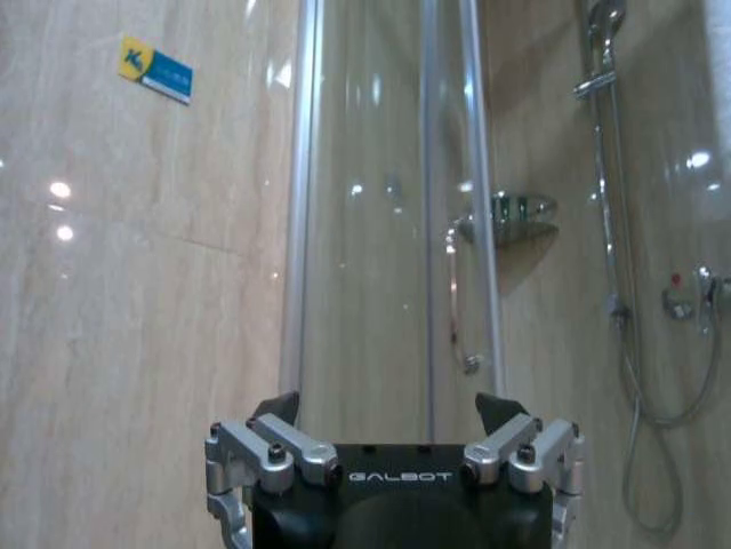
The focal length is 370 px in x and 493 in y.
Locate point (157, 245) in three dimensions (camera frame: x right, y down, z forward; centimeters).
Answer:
(-39.6, -4.6, 67.5)

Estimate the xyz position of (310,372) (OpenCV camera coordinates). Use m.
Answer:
(-0.128, 0.144, 0.760)

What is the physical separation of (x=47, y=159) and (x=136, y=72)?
0.20 meters

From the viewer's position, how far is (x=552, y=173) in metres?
1.30

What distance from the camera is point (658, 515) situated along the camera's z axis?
0.95 metres

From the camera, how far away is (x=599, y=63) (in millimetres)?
1186

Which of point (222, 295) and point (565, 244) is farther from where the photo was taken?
point (565, 244)

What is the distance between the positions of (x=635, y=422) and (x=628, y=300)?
0.843 feet

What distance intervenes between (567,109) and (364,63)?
0.84 metres

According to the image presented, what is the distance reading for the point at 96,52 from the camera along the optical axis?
0.66 m

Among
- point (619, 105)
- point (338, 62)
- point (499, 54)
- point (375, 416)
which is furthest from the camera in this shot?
point (499, 54)

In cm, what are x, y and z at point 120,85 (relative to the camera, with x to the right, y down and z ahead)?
(-46.3, -26.6, 67.2)

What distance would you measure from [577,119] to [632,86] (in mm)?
160

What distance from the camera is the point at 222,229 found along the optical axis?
0.76 metres

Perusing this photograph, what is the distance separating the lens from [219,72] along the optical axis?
0.80 m

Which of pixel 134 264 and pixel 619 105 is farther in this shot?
pixel 619 105

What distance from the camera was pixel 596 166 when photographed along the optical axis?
116.4 centimetres

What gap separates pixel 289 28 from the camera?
924 mm

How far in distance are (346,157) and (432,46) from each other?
0.25 m

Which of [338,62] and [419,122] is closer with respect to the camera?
[419,122]

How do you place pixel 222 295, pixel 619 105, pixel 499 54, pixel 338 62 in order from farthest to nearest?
pixel 499 54
pixel 619 105
pixel 338 62
pixel 222 295

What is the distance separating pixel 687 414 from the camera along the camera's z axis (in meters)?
0.95

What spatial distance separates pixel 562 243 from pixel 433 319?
0.93 metres
